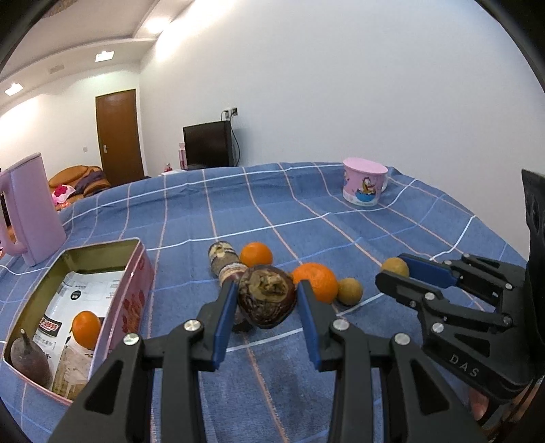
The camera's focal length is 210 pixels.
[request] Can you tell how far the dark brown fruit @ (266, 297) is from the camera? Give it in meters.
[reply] approximately 0.112 meters
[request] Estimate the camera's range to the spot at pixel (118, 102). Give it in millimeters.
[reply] approximately 2698 millimeters
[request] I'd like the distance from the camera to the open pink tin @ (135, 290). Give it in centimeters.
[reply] approximately 16.9 centimeters
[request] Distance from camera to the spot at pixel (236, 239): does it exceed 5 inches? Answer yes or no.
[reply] yes
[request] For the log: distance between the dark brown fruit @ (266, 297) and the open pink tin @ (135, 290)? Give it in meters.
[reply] approximately 0.142 meters
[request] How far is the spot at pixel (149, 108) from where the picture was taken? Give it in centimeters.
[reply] approximately 274.2 centimeters
